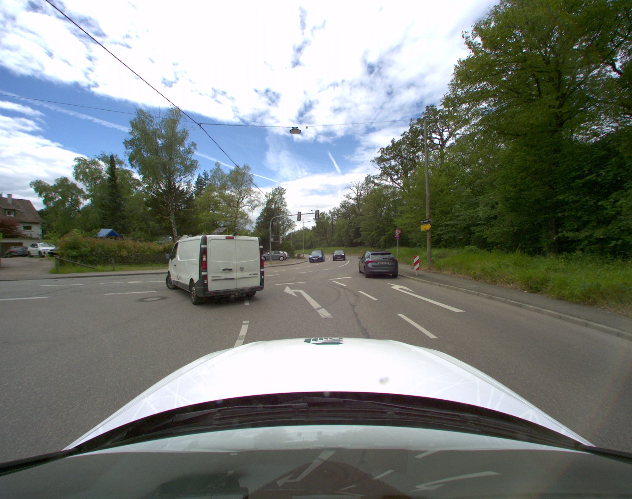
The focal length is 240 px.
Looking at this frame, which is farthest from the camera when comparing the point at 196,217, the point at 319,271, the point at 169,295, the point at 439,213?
the point at 196,217

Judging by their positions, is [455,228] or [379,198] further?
[379,198]

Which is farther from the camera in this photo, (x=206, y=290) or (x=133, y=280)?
(x=133, y=280)

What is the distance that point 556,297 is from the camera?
6406 mm

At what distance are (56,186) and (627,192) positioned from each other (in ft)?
176

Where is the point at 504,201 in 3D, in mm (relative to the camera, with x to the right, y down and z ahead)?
(9562, -2410, 12286)

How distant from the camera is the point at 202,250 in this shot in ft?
19.8

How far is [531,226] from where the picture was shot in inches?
622

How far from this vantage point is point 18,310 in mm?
6228

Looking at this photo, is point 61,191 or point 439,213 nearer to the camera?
point 439,213

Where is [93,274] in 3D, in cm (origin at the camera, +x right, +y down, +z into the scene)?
(-1438, 164, 1497)

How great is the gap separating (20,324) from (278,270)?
13.4 meters

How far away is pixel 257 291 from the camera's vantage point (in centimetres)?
675

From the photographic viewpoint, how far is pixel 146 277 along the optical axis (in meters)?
14.2

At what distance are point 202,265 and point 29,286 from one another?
10.5 m

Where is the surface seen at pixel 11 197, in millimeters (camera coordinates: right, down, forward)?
(-59191, -9567, 45334)

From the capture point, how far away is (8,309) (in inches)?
252

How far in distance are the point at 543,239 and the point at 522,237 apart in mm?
1670

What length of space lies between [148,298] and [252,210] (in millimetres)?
45988

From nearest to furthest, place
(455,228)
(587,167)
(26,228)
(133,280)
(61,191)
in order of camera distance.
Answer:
(587,167) → (133,280) → (455,228) → (61,191) → (26,228)

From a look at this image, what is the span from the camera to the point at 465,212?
18.7 meters

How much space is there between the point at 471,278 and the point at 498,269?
1597 mm

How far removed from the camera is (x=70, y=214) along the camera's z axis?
36.3m
